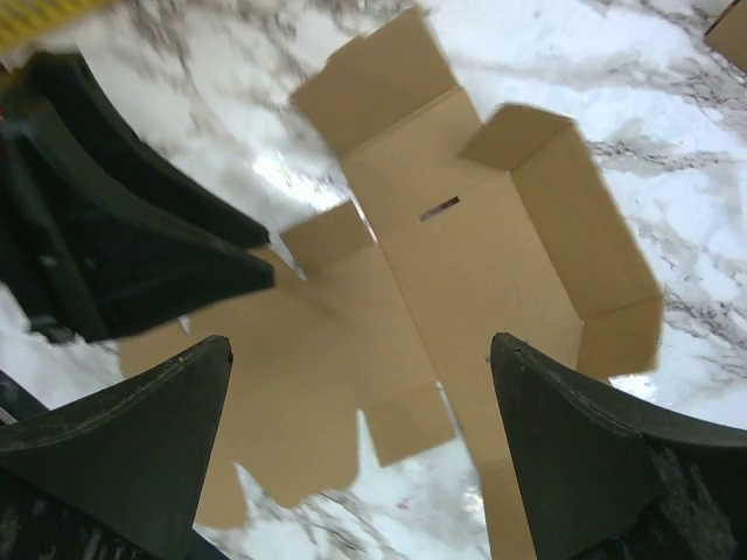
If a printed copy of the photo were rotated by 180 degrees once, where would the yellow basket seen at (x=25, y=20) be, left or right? right
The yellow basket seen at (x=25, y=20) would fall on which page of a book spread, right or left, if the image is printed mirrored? right
